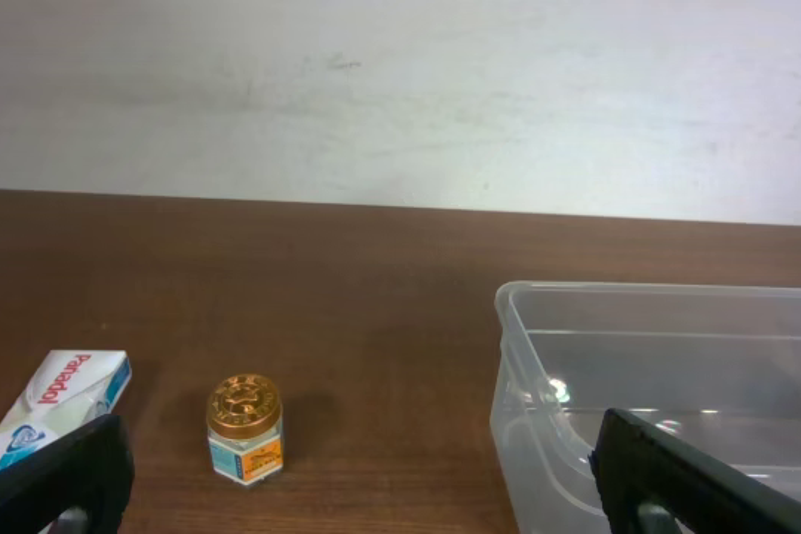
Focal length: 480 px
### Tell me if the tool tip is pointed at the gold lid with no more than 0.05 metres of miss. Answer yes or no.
No

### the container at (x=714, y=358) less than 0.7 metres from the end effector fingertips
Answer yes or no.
Yes

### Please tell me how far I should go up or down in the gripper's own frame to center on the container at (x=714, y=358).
Down 0.116 metres

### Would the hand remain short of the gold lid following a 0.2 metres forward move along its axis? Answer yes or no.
No

